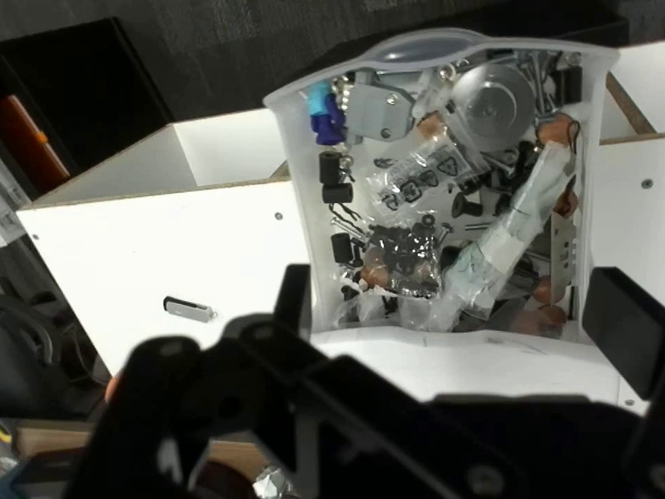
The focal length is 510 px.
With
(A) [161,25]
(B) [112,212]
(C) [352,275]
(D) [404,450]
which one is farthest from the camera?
(A) [161,25]

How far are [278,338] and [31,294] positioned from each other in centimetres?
186.8

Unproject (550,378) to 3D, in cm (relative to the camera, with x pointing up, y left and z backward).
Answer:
(-6.9, -11.6, -26.7)

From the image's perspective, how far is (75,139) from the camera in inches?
45.44

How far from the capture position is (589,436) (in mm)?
84

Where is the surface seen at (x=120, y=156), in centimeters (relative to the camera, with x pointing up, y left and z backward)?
(13.0, 29.5, -72.5)

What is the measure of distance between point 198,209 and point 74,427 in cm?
70.7

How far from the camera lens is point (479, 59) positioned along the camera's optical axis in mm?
264

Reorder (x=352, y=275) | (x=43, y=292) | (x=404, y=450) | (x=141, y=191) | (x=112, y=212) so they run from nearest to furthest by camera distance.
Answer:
(x=404, y=450) < (x=352, y=275) < (x=112, y=212) < (x=141, y=191) < (x=43, y=292)

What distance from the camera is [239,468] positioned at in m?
0.793

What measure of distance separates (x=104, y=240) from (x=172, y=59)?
2.980 feet

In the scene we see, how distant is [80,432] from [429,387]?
34.70 inches

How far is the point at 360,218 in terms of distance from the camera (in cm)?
32.7

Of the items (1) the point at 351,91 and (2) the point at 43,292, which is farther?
(2) the point at 43,292

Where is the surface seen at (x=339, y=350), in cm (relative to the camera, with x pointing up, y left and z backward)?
(-6.2, -0.4, -31.4)

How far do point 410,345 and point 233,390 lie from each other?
0.196 metres

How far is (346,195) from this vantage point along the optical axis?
0.314 metres

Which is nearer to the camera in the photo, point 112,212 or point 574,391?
point 574,391

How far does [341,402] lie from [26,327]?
5.520 ft

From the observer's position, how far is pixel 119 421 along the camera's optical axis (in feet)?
0.287

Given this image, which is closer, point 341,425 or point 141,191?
point 341,425

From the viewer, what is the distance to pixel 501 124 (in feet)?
0.911

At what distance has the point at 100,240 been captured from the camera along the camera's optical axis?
56.4cm
